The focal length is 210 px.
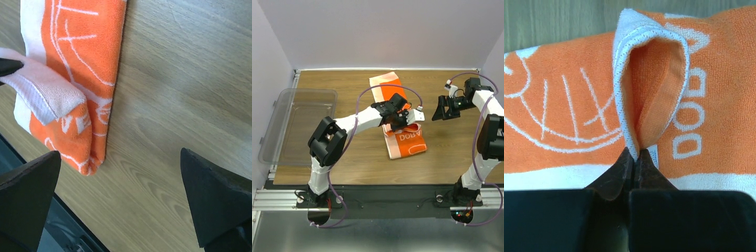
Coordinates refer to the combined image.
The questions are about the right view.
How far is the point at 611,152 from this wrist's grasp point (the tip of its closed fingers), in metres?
0.063

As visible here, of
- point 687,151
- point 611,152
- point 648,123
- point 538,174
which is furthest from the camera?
point 538,174

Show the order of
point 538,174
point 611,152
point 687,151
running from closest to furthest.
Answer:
point 687,151
point 611,152
point 538,174

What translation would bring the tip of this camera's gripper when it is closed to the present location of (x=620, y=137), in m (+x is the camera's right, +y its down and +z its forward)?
(-0.014, -0.007, 0.051)

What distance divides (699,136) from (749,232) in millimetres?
155

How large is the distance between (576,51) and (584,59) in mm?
10

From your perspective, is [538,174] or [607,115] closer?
[607,115]

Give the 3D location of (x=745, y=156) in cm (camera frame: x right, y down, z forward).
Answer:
(10.0, 2.6, 17.0)

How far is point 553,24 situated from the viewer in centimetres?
20.7

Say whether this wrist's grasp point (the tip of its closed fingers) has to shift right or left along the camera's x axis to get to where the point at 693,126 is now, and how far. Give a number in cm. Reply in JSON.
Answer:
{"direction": "right", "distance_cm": 5.0}

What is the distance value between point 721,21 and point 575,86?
0.138 m

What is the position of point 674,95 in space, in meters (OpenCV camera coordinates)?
(0.030, -0.021, 0.137)

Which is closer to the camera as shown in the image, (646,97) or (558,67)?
(646,97)

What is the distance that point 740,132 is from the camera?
0.552 feet

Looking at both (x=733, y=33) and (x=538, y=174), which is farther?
(x=538, y=174)

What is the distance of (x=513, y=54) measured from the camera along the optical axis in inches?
8.14

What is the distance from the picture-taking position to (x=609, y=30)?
0.196m

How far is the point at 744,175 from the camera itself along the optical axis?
173 millimetres

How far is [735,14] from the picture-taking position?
0.150 metres

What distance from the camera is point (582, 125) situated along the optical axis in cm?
21.0

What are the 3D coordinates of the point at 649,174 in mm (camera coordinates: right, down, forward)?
(9, 22, 93)

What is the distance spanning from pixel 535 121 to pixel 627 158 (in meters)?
0.143

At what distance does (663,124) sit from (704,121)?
0.158 ft

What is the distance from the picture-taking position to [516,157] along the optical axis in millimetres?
236

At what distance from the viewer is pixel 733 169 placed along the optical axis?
175 mm

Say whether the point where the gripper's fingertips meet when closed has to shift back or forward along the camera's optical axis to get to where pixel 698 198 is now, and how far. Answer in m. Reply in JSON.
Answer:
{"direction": "back", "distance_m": 0.117}
